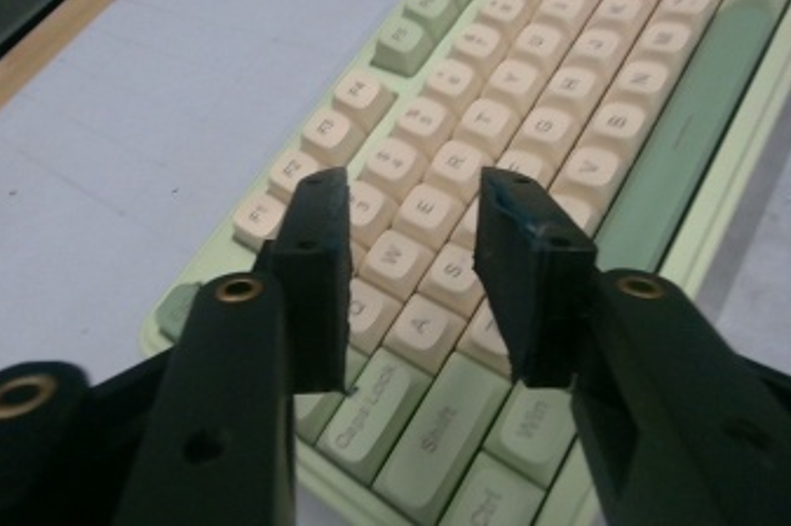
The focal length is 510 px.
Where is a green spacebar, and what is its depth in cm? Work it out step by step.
Position in the image: (667, 167)
Edges: (658, 124), (712, 151)
Span in pixels = sqrt((712 - 658)**2 + (151 - 124)**2) = 60 px
Actual span ~ 1.7 cm
Depth = focal length * actual span / span in pixels = 510 * 1.7 / 60 = 14.4 cm
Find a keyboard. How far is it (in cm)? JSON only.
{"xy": [597, 76], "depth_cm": 16.7}
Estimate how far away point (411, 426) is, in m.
0.13
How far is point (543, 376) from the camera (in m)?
0.09
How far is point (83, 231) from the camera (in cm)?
24.0
